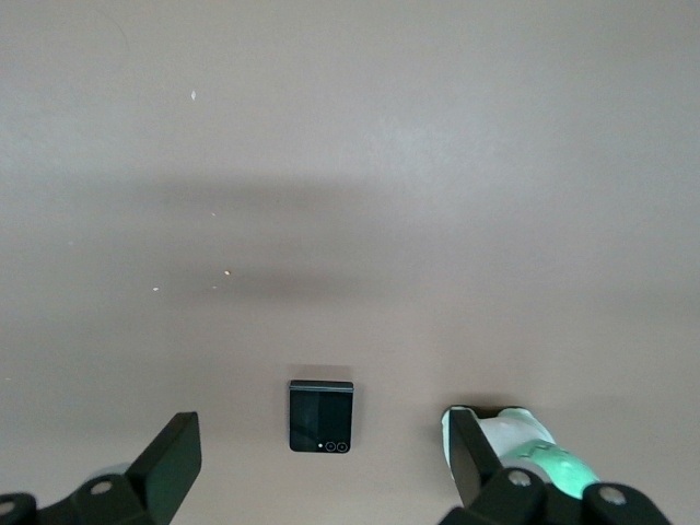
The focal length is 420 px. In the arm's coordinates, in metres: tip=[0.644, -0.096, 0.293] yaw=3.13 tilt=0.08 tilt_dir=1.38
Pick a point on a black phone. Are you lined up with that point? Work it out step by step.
Black phone: pixel (322, 416)
Going straight down, the gripper lands at: (343, 267)
Offset right in the picture ≈ -0.026 m
Offset up in the picture ≈ -0.169 m
Picture right, in the arm's axes = (cos(yaw), sin(yaw)) = (cos(3.13), sin(3.13)) = (-1.000, 0.012)
Picture up, in the arm's axes = (-sin(yaw), cos(yaw)) = (-0.012, -1.000)
Move = offset right × picture right + offset up × picture up = -0.026 × (-1.000, 0.012) + (-0.169) × (-0.012, -1.000) = (0.028, 0.169) m
Target = tip + move = (0.644, -0.096) + (0.028, 0.169) = (0.672, 0.073) m
Distance to move = √(0.028² + 0.169²) = 0.171 m
Lined up (within 0.02 m)? 0.171 ≥ 0.02, so no
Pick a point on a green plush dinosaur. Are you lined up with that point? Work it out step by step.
Green plush dinosaur: pixel (529, 444)
Going straight down, the gripper lands at: (343, 267)
Offset right in the picture ≈ 0.164 m
Offset up in the picture ≈ -0.135 m
Picture right, in the arm's axes = (cos(yaw), sin(yaw)) = (cos(3.13), sin(3.13)) = (-1.000, 0.012)
Picture up, in the arm's axes = (-sin(yaw), cos(yaw)) = (-0.012, -1.000)
Move = offset right × picture right + offset up × picture up = 0.164 × (-1.000, 0.012) + (-0.135) × (-0.012, -1.000) = (-0.162, 0.137) m
Target = tip + move = (0.644, -0.096) + (-0.162, 0.137) = (0.482, 0.041) m
Distance to move = √((-0.162)² + 0.137²) = 0.212 m
Lined up (within 0.02 m)? 0.212 ≥ 0.02, so no
